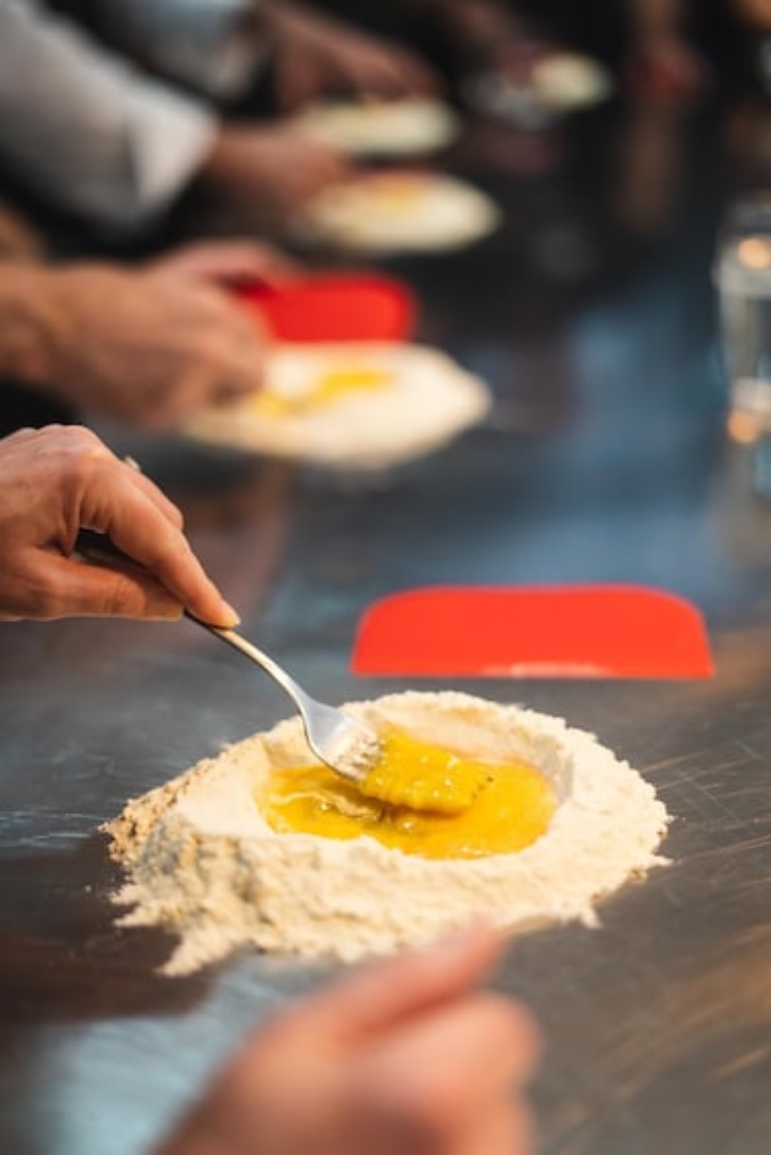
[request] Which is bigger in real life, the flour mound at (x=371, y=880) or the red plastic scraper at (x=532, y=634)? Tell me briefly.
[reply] the flour mound
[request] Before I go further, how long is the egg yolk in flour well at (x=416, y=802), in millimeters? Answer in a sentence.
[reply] It comes to about 101 mm.
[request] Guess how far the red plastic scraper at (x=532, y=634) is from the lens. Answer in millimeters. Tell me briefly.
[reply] Around 1072 mm.
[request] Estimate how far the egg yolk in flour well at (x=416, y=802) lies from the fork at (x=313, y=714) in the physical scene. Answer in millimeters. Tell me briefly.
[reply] Straight line: 67 mm.
